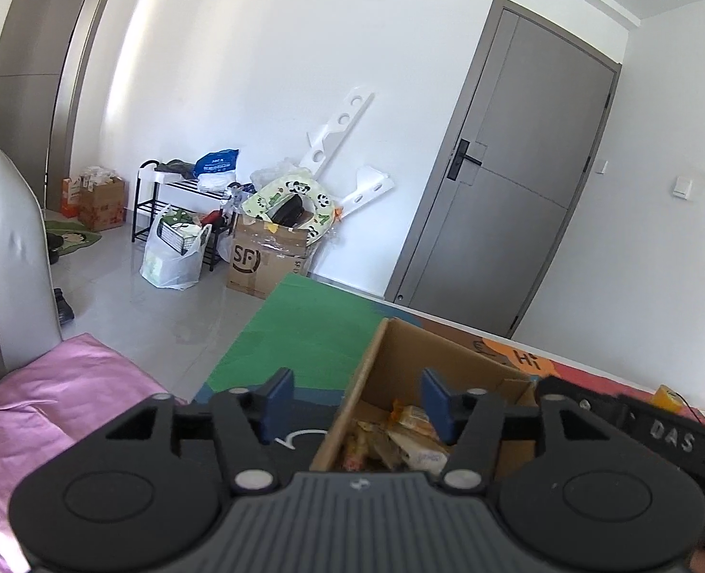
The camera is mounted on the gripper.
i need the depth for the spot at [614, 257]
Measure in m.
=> 1.29 meters.
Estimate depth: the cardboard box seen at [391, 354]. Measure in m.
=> 0.31 meters.
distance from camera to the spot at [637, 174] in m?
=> 1.20 meters.
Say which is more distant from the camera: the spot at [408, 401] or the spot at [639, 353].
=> The spot at [639, 353].
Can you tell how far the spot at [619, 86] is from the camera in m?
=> 1.37 meters.
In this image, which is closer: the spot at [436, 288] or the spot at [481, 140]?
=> The spot at [481, 140].
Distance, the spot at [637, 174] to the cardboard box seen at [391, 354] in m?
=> 1.67 meters.
